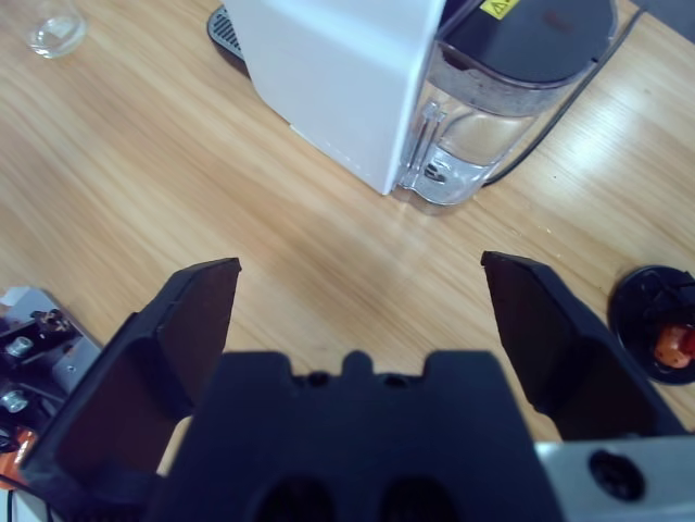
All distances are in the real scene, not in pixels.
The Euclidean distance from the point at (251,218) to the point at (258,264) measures 48 mm.
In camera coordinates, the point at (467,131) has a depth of 198 mm.
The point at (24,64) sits 346 mm from the camera.
